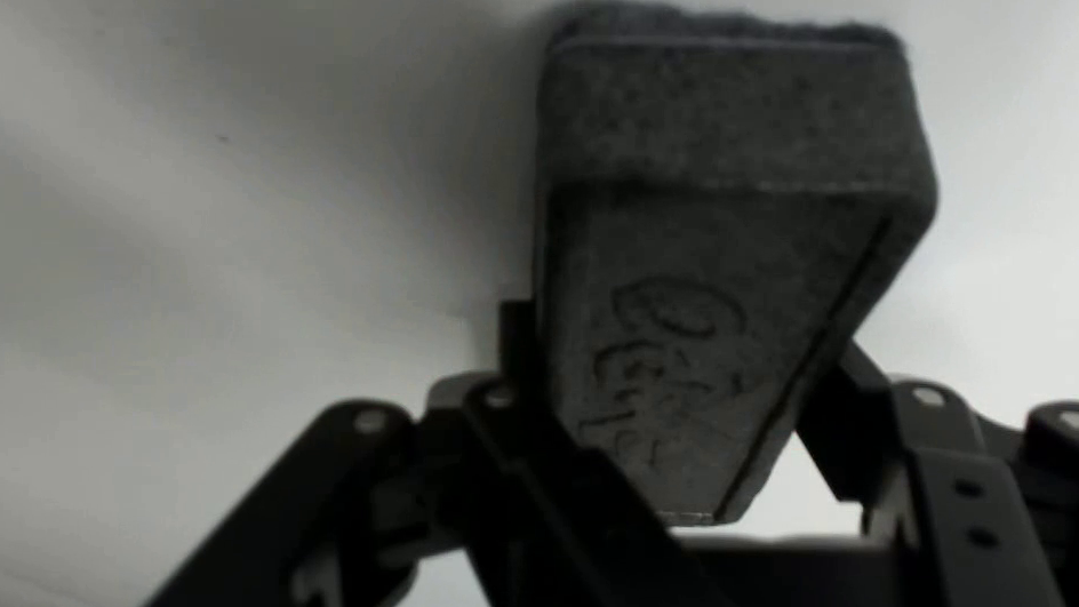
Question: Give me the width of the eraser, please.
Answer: 47 mm

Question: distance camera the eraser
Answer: 102 mm

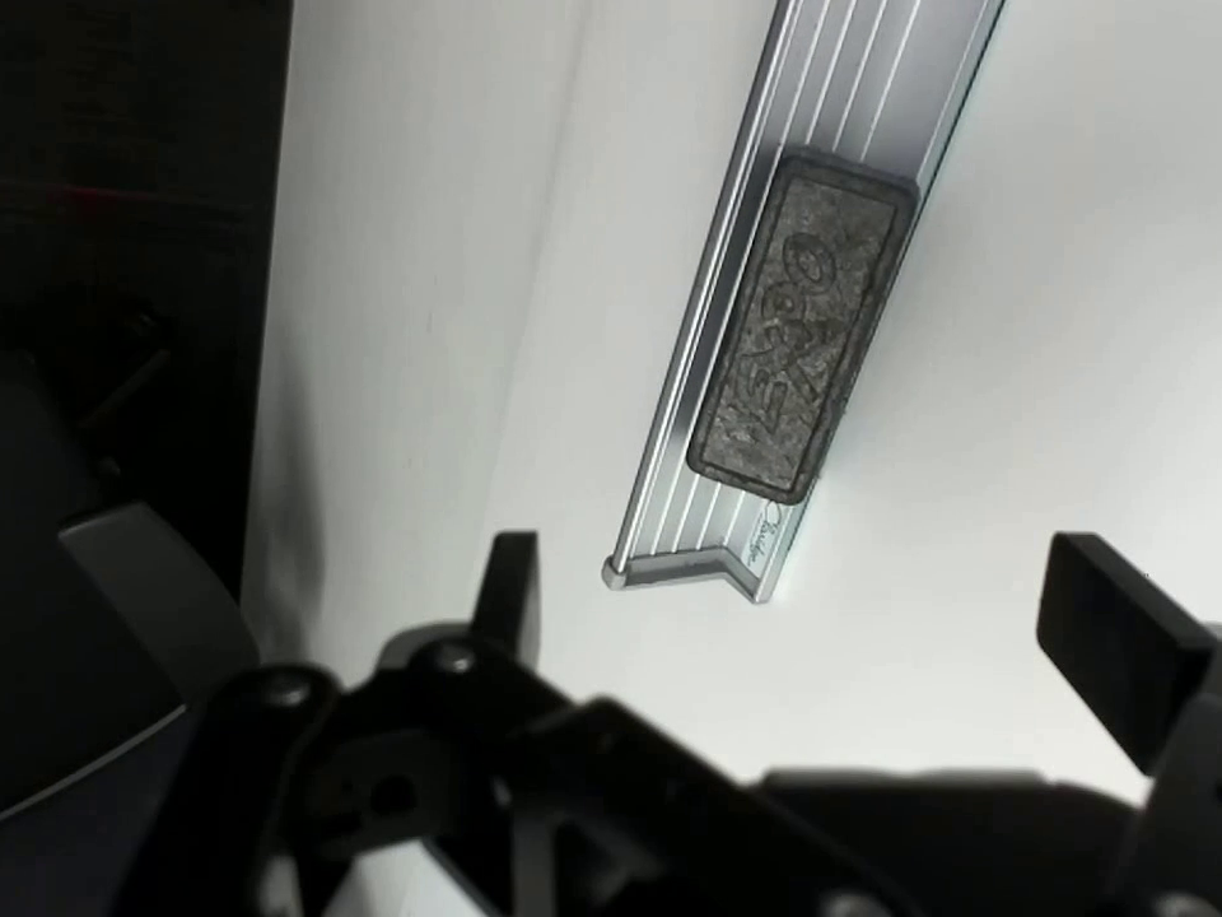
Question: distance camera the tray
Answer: 418 mm

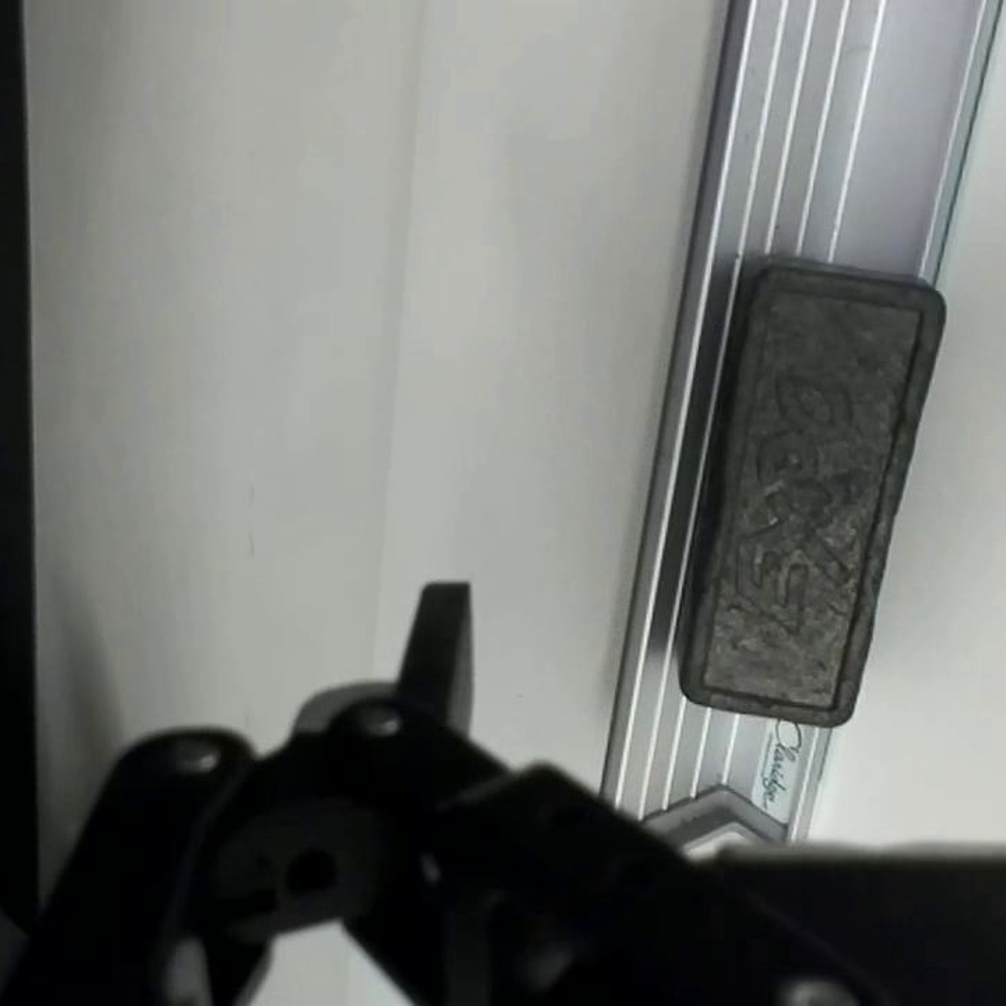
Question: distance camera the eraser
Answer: 284 mm

